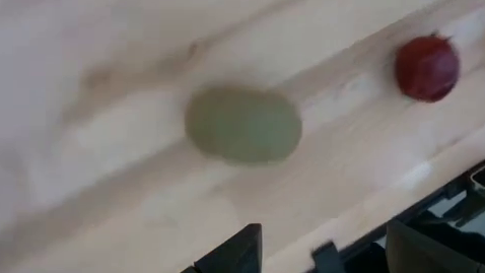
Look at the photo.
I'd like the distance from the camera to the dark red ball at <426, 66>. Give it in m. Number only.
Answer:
0.223
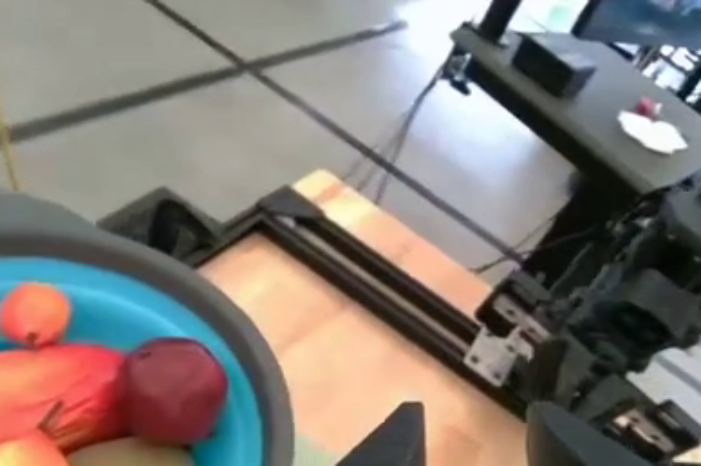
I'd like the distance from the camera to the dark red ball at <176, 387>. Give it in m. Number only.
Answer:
0.243
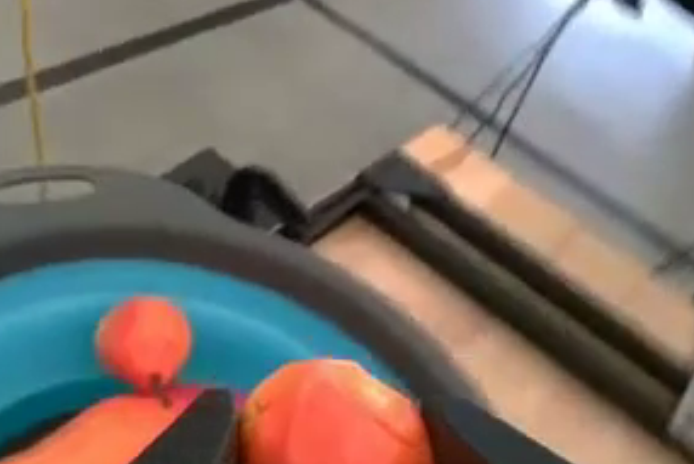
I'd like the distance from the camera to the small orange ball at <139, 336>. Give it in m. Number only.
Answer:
0.243
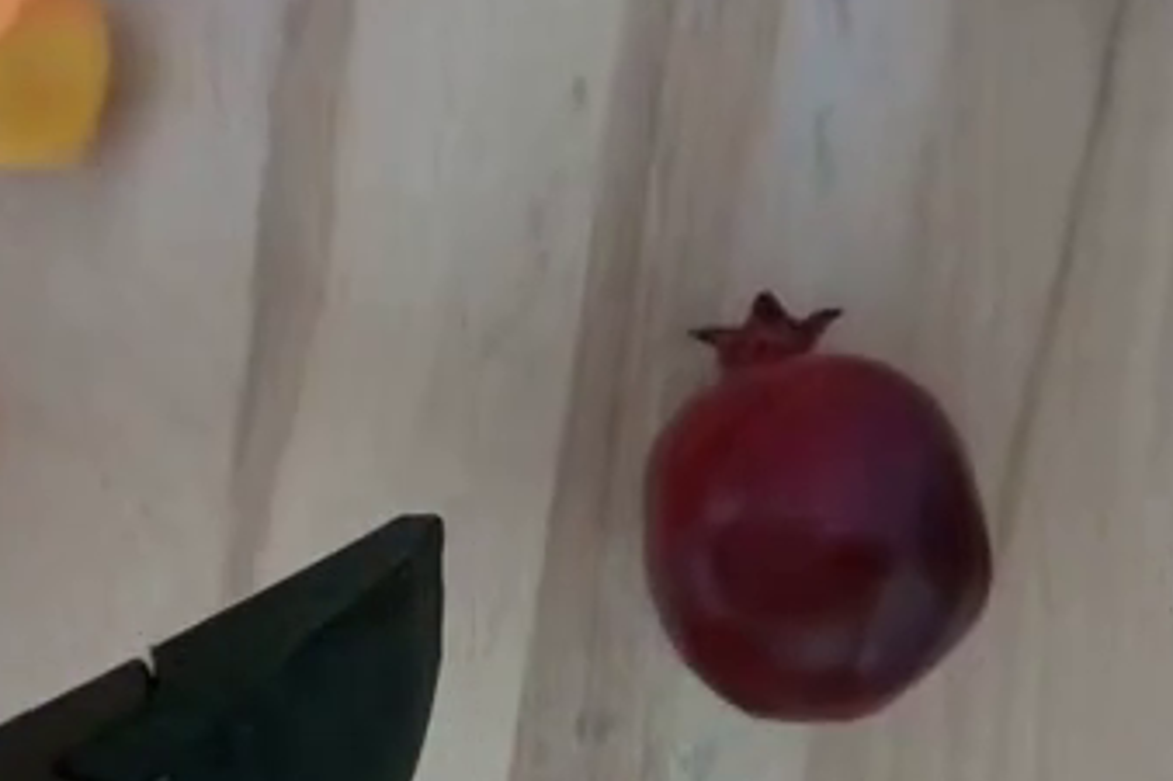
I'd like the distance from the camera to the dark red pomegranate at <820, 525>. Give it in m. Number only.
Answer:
0.130
